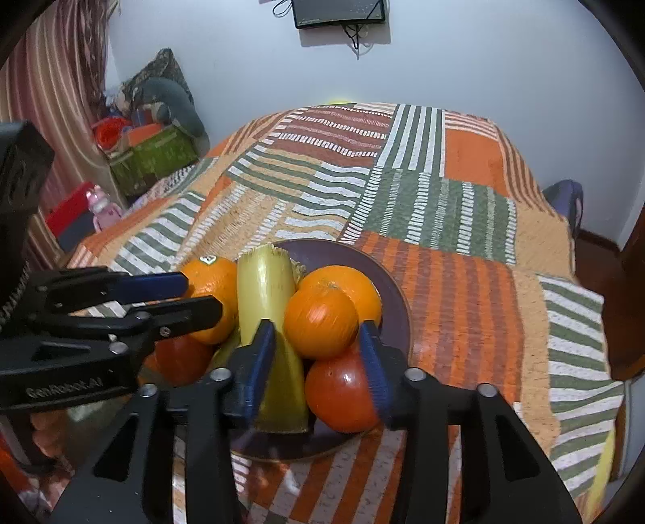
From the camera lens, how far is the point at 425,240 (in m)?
0.267

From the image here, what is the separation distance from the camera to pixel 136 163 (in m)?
1.017

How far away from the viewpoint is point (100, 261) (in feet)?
0.863

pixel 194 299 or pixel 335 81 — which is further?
pixel 335 81

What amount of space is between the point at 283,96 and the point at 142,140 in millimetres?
798

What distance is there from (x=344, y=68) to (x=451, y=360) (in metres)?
1.196

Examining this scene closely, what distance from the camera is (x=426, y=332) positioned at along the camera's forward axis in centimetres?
16.5

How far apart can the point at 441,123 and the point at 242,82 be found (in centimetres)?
112.5

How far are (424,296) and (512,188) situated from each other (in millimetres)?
286

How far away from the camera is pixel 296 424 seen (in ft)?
0.371

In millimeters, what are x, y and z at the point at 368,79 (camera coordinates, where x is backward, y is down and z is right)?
(-869, -843, 241)

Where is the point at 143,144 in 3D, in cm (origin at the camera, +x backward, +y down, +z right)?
(-99.0, -66.7, -92.9)

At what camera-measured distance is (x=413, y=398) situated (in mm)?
61

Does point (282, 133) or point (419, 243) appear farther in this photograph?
point (282, 133)

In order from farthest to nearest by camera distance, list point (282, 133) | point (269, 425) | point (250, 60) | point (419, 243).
1. point (250, 60)
2. point (282, 133)
3. point (419, 243)
4. point (269, 425)

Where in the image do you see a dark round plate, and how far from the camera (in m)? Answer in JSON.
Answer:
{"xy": [389, 290], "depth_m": 0.180}

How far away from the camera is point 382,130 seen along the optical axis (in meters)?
0.391

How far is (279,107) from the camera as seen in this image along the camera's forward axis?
1088 mm
